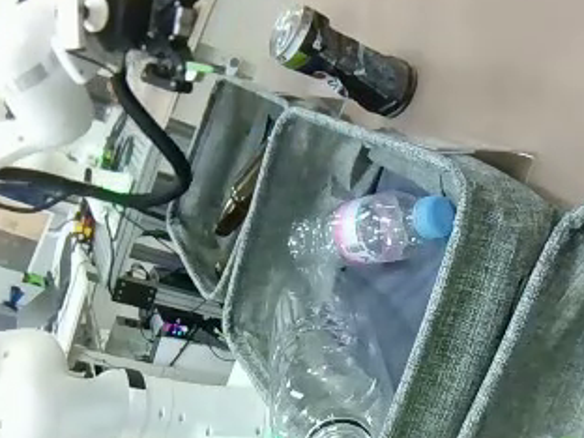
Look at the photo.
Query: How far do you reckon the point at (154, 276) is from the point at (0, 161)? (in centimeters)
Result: The distance is about 178.8 centimeters.
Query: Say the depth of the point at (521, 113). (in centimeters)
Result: The depth is 47.7 centimeters.
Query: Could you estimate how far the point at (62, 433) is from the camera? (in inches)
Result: I'd say 33.7 inches.
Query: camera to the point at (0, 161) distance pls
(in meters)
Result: It's about 0.790 meters away.
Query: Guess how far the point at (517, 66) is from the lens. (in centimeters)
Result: 49.6 centimeters or so.
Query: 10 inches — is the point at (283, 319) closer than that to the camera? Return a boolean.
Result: false
